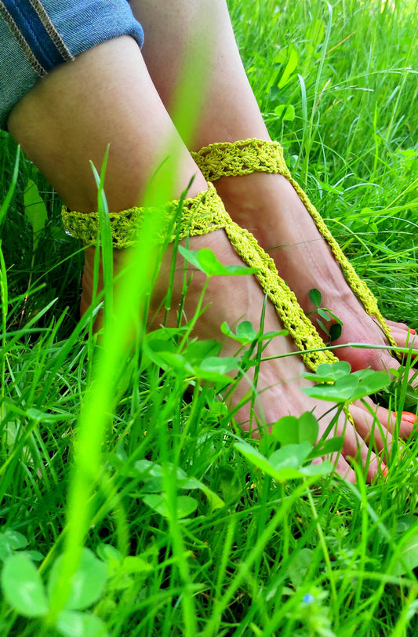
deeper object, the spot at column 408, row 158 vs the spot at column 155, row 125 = spot at column 408, row 158
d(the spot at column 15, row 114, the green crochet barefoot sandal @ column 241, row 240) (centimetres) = 15
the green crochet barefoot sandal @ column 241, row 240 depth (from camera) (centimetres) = 50
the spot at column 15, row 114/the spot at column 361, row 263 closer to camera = spot at column 15, row 114
